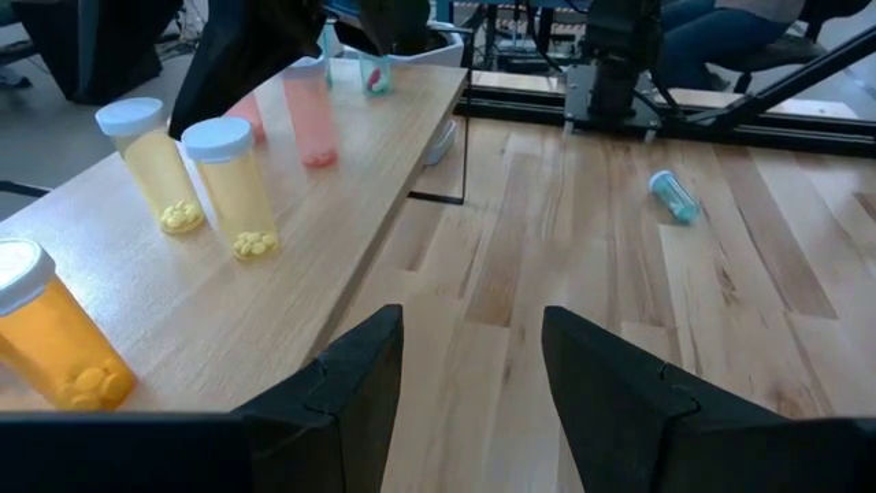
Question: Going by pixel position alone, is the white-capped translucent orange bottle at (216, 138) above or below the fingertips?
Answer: above

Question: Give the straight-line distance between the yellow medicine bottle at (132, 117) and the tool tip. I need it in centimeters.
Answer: 17.7 cm

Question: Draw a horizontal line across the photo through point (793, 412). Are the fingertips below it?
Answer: no

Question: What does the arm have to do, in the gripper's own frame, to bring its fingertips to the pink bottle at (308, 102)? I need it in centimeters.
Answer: left by 8.5 cm, up by 4.9 cm and forward by 16.5 cm

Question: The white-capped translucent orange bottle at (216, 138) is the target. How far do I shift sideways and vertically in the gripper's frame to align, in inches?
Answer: left by 3.8 in and up by 1.5 in

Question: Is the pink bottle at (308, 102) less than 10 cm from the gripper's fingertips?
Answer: no

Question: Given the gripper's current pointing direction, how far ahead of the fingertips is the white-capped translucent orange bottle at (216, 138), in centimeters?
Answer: 7.9 cm

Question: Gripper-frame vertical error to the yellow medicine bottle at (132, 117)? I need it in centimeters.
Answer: up by 4.5 cm

